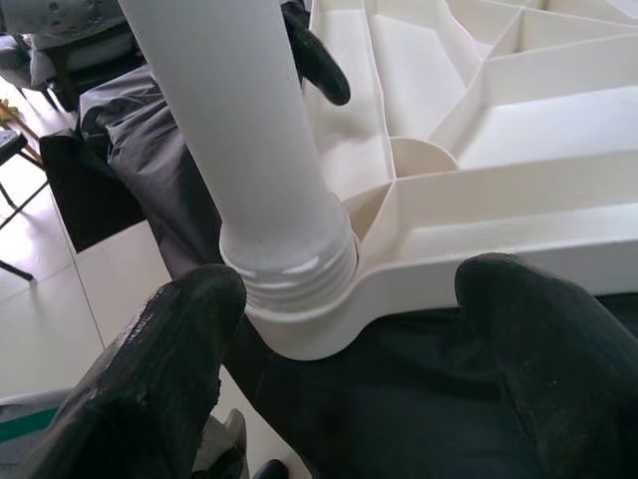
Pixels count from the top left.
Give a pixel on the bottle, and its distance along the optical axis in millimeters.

I can't find the bottle in this picture.

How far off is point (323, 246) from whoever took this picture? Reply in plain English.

Roughly 135 mm.

